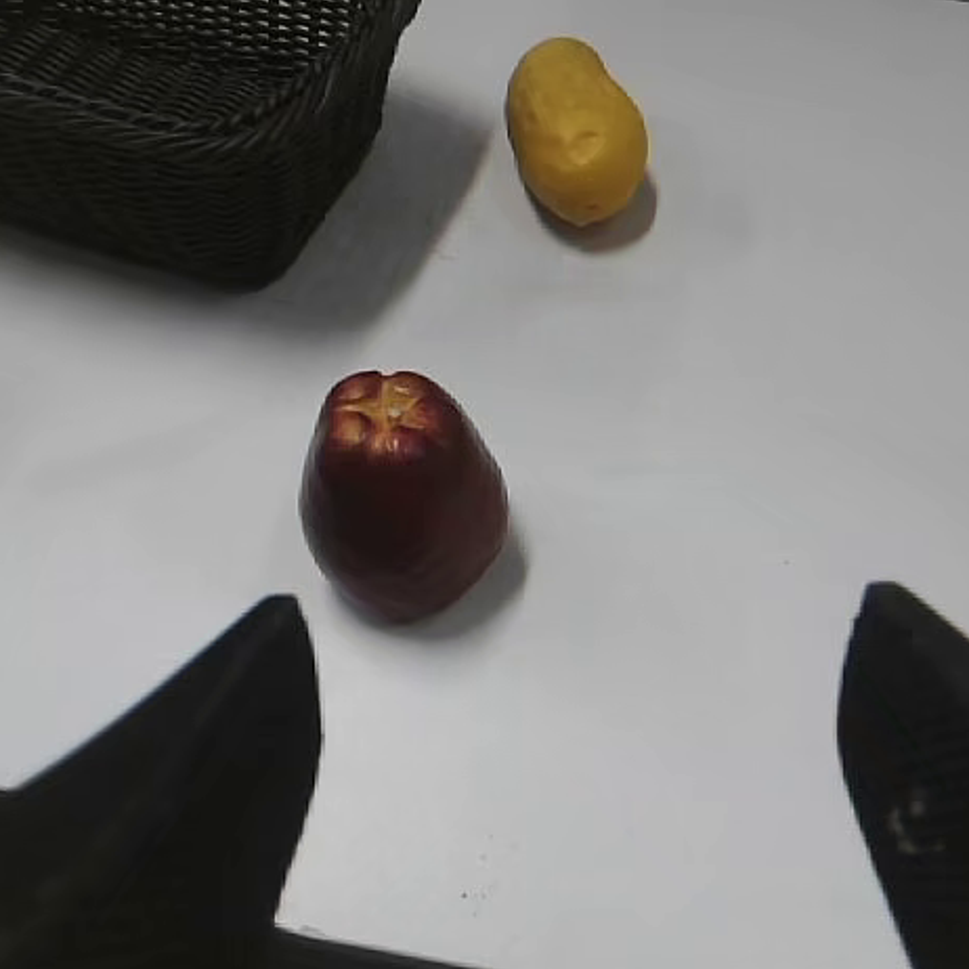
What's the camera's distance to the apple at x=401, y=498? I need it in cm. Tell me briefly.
Depth: 32.6 cm.

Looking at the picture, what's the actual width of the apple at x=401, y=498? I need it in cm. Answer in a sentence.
I'd estimate 6.8 cm.

